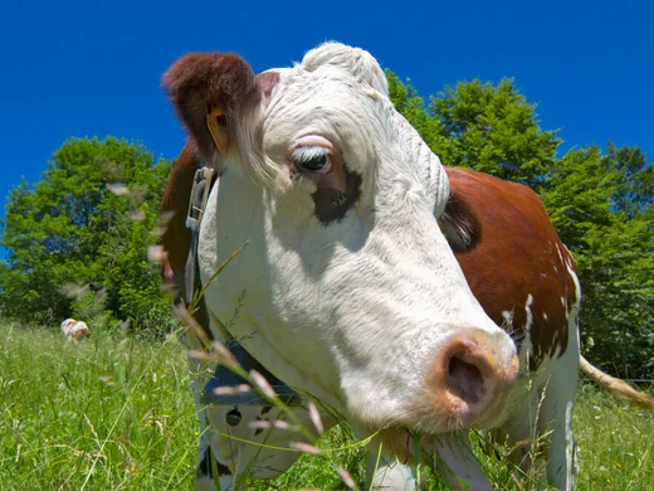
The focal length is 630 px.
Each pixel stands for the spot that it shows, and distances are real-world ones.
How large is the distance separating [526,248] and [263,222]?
6.92 ft

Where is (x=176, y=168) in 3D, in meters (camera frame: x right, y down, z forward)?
(-0.70, -0.36, 2.92)

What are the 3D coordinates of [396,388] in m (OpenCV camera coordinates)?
(0.18, 0.37, 1.66)

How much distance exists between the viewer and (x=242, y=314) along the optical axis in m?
2.14

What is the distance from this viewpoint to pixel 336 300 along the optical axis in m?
1.81

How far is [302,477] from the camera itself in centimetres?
327

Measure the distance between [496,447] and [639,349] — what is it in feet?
56.4

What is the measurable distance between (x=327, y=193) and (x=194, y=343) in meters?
1.37

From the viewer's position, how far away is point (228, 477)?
2696 mm

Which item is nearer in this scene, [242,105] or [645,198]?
[242,105]

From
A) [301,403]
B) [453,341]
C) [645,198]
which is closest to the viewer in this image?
[453,341]

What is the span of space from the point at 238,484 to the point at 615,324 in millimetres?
18896

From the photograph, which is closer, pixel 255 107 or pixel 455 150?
pixel 255 107

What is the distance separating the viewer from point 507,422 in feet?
12.1

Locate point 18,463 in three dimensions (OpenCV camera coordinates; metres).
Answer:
(-1.10, 0.77, 2.24)

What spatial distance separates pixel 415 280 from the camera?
171cm

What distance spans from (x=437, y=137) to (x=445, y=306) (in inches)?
802

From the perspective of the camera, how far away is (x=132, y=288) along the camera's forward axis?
3.01 metres

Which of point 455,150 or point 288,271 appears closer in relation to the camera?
point 288,271

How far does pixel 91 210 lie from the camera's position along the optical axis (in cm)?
2710

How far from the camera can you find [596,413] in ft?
22.2

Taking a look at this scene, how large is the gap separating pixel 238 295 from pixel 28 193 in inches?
1229

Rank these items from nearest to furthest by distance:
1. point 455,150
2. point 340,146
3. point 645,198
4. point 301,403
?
point 340,146, point 301,403, point 455,150, point 645,198
